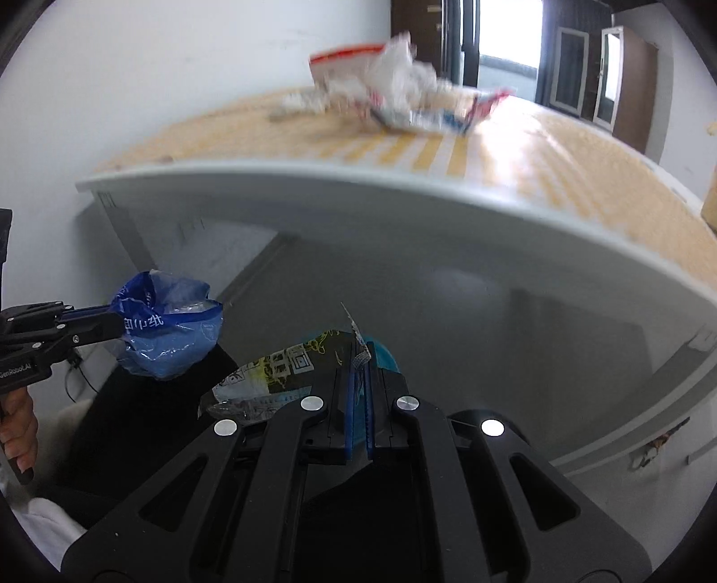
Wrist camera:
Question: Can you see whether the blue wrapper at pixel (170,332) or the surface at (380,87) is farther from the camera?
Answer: the surface at (380,87)

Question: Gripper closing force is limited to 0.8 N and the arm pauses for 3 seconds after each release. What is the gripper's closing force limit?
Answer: 0.8 N

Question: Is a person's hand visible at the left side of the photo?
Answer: Yes, part of a hand can be seen at the left side.

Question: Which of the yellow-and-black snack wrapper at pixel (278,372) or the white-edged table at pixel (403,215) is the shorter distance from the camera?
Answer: the white-edged table

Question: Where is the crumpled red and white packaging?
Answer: On the table

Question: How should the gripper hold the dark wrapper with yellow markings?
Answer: Pinch it gently but firmly so the thin wrapper doesn't slip or tear.

